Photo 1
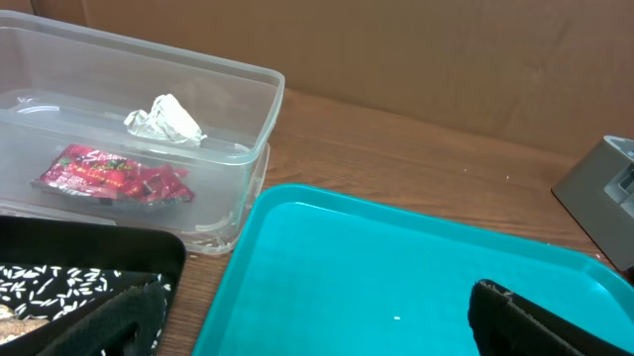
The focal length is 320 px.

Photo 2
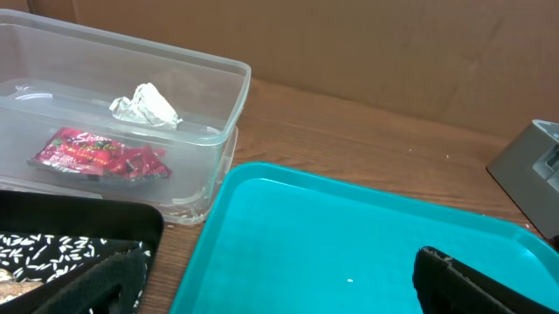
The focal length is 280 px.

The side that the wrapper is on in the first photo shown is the left.
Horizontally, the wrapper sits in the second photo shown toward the left.
